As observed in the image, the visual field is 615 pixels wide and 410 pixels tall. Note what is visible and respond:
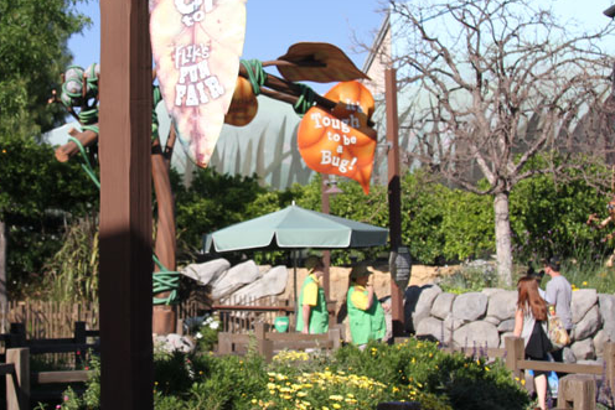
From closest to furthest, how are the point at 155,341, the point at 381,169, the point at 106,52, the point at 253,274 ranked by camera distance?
the point at 106,52 < the point at 155,341 < the point at 253,274 < the point at 381,169

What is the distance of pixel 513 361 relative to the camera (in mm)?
11901

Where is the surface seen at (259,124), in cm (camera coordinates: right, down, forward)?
(-204, -345, 5008)

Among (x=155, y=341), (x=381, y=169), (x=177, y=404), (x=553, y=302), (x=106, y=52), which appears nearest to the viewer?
(x=106, y=52)

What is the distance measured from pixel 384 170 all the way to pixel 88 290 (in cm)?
1625

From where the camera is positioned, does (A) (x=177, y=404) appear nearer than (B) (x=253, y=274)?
Yes

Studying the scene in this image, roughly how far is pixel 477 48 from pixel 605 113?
4.77 metres

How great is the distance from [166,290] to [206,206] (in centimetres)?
1611

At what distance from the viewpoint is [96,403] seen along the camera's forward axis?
8456 millimetres

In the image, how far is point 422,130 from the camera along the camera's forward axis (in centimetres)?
2578

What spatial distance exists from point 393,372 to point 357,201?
18.3 m

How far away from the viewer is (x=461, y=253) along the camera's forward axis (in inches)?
1056

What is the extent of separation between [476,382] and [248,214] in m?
17.7

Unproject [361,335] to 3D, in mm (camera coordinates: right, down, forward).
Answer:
(561, 1369, 12570)

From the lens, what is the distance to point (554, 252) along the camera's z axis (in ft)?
83.4

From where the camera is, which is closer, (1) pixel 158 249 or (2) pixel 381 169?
(1) pixel 158 249

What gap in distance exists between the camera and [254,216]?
27519mm

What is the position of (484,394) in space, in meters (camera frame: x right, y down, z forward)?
(1.43, 1.54, 9.85)

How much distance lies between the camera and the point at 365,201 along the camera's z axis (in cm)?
2790

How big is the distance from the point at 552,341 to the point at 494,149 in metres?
8.49

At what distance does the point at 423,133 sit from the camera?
25.7 metres

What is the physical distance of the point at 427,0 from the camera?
2083 inches

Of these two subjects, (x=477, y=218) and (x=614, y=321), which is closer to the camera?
(x=614, y=321)
